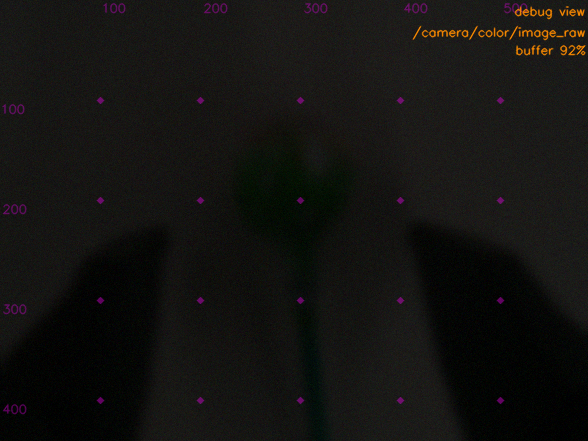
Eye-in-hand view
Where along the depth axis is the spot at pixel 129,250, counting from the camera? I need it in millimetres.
About 79 mm.
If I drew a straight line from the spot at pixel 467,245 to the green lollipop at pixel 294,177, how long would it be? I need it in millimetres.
About 33 mm.
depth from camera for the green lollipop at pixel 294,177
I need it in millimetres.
About 94 mm.
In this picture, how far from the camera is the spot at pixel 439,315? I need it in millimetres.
About 90 mm.
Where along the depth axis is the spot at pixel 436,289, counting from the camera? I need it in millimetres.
About 90 mm.
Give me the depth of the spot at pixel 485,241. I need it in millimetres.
About 86 mm.
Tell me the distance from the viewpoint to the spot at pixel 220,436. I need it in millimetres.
About 106 mm.
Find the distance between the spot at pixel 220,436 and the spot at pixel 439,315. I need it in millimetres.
About 53 mm.
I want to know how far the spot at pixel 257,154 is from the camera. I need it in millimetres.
About 95 mm.
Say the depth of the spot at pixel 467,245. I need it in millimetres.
About 82 mm.
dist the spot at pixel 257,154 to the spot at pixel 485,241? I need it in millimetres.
About 44 mm.
